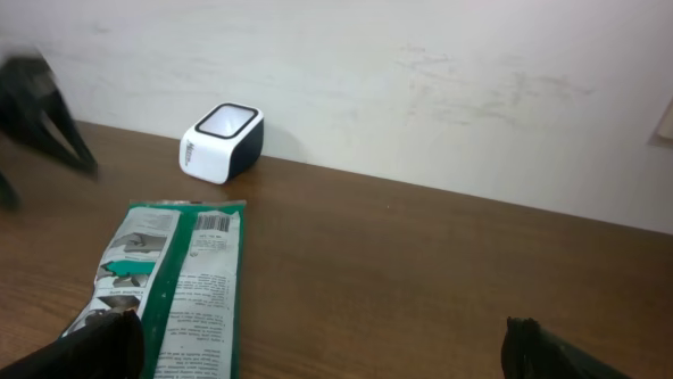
> Tool tip moves 11 centimeters along its heading. Still short of the green packet at (168, 272) afterwards? Format: JSON
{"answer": true}
> The green packet at (168, 272) is to the right of the end effector, true? Format: JSON
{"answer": false}
